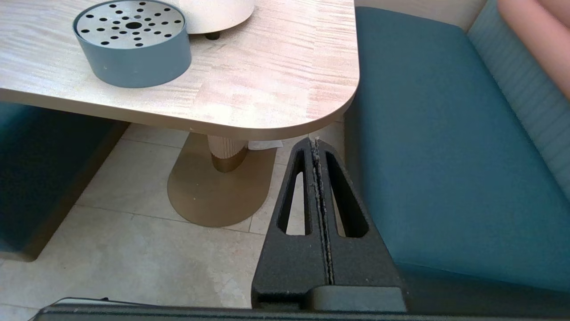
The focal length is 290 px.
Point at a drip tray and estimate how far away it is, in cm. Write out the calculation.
Pixel: (133, 42)
Edges: (84, 52), (187, 32)
Span in the image = sqrt((187 - 84)^2 + (52 - 32)^2) = 105 px
True span ≈ 11.2 cm
Distance = focal length * true span / span in the image = 290 * 11.2 / 105 = 30.9 cm
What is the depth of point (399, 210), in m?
0.629
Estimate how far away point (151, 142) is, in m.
1.215
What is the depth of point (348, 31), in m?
0.493
